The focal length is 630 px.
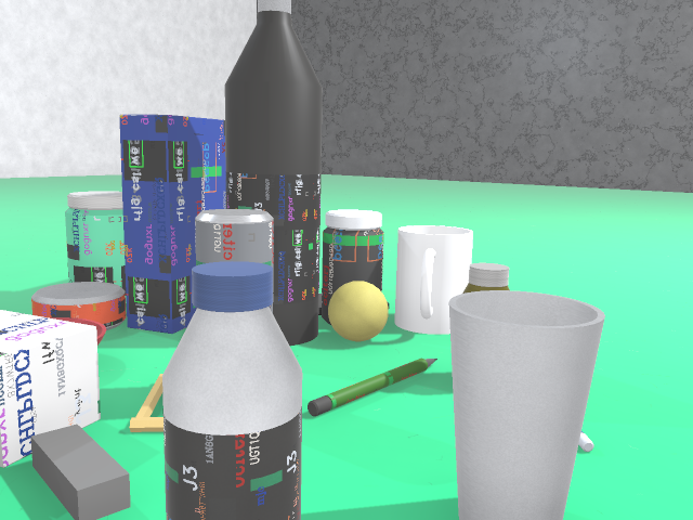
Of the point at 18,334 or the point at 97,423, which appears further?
the point at 97,423

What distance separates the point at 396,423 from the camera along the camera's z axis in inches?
16.58

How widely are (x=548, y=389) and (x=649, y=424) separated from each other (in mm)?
209

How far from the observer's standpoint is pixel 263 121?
0.54m

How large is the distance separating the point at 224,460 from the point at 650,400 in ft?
1.21

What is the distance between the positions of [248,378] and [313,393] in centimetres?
25.2

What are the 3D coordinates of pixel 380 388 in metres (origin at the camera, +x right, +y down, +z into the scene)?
(0.026, 0.096, 0.474)

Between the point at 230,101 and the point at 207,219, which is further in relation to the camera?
the point at 230,101

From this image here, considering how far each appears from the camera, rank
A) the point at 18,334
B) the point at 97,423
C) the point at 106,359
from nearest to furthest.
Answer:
1. the point at 18,334
2. the point at 97,423
3. the point at 106,359

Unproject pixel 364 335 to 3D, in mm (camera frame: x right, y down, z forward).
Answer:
(16, 69, 576)

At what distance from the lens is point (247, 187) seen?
552mm

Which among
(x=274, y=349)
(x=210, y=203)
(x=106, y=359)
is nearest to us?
(x=274, y=349)

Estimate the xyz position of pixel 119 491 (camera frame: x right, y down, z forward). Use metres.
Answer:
(-0.112, 0.114, 0.311)

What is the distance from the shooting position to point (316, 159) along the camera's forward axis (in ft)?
1.87

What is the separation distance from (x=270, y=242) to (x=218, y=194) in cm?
25.0

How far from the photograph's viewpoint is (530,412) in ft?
0.89

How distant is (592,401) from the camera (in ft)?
1.53

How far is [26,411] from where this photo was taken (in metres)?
0.36

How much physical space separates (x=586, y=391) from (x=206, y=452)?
0.17 m

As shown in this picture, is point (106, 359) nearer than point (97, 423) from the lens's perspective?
No

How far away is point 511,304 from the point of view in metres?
0.33

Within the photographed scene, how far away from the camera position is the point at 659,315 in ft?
2.36

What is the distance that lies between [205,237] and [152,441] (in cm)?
13.2
